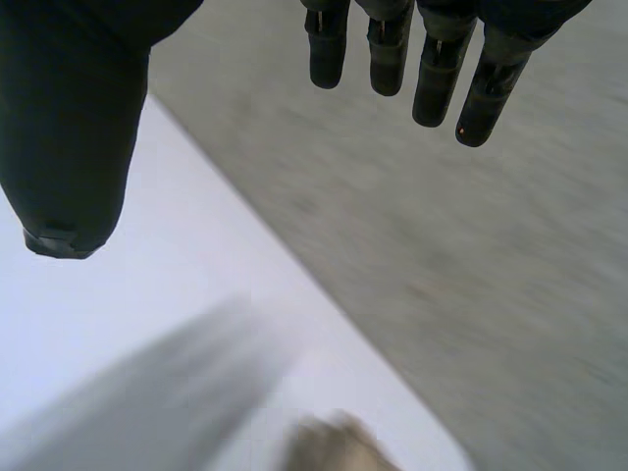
- Judging from the image, how far is point x=302, y=224 from point x=538, y=284 in mm?
- Estimated: 333 millimetres.
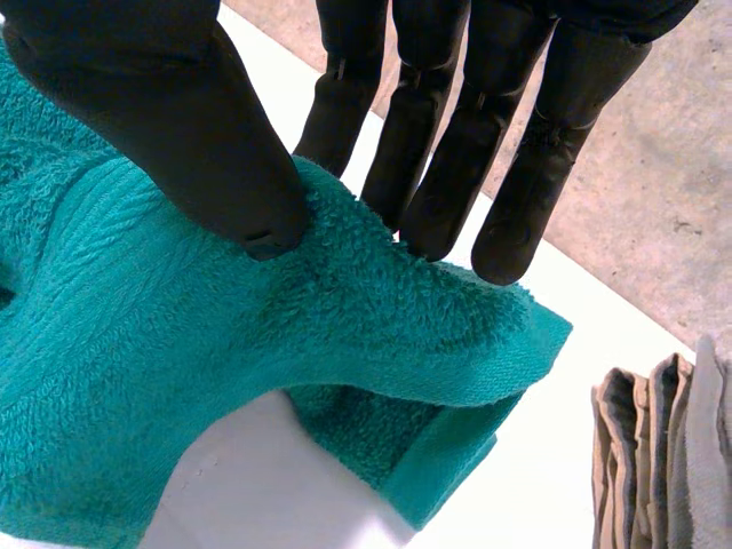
- Judging from the image, how far is point x=722, y=323 from point x=379, y=128 in mm?
- Estimated: 475 millimetres.
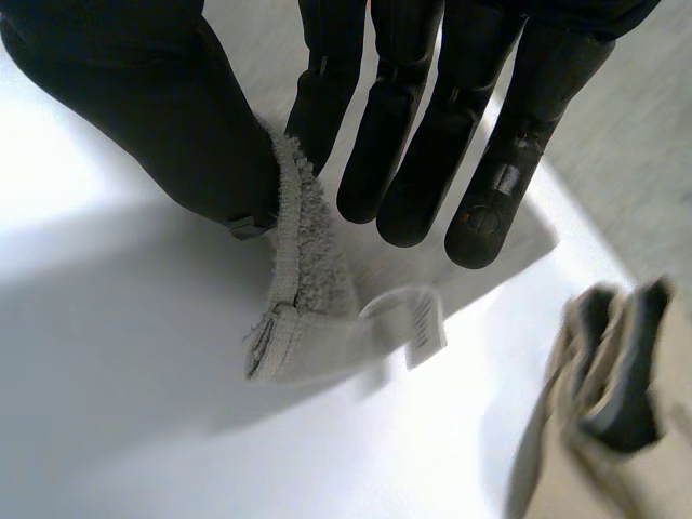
- Judging from the image, how far is point x=474, y=373 from point x=550, y=470 in mm?
- Estimated: 57 millimetres.
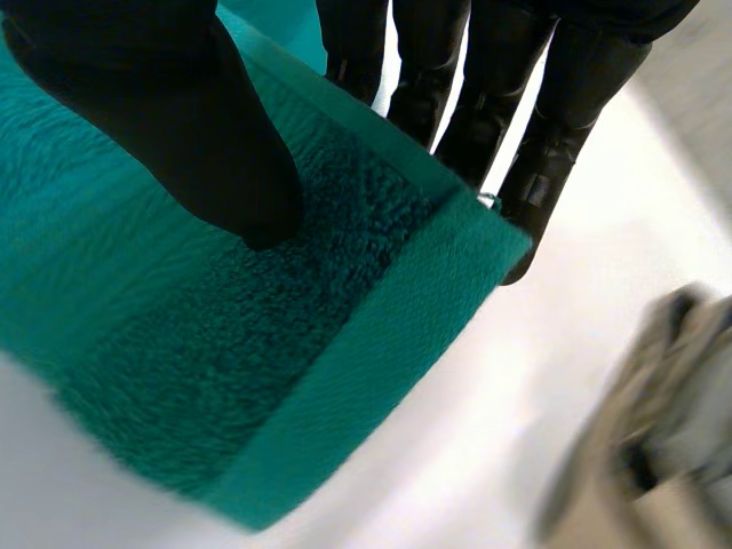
- Judging from the image, how far is point x=620, y=422 from point x=707, y=228 in mm?
- Estimated: 352 millimetres.
